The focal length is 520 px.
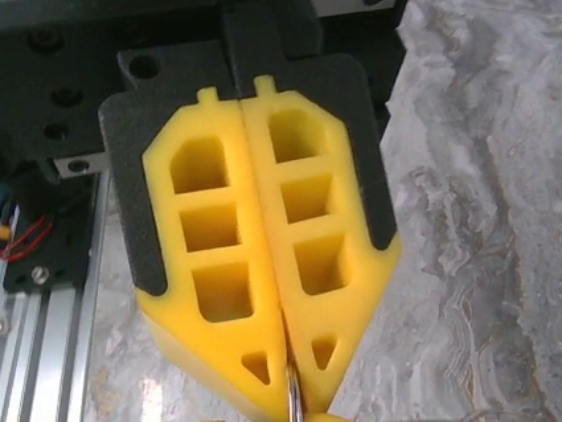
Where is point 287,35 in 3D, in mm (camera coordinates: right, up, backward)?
(1, 35, -105)

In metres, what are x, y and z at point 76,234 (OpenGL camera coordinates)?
(-0.176, -0.021, -0.435)

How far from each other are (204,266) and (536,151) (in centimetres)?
40.9

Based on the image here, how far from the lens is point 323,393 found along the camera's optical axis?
3.60 inches

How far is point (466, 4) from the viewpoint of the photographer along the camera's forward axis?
0.564 m

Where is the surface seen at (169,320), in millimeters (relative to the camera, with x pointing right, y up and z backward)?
(-20, -19, -89)

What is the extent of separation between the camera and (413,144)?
0.454 m

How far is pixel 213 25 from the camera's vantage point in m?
0.108

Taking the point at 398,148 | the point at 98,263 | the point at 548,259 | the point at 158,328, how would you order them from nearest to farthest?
the point at 158,328, the point at 548,259, the point at 98,263, the point at 398,148

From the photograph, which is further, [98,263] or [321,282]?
[98,263]

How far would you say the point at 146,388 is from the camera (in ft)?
1.150

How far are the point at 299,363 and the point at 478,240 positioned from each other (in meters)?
0.329

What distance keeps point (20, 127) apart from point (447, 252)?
0.328 m

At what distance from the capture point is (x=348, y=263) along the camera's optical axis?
0.098 meters

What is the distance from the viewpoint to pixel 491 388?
1.052ft

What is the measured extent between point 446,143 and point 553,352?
0.193 meters

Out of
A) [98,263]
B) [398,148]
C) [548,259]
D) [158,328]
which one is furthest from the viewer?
[398,148]

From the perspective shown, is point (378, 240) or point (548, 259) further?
point (548, 259)

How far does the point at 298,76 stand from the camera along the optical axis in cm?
10.2

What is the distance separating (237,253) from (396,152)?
378mm

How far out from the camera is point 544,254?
0.373 meters

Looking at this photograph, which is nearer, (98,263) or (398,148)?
(98,263)
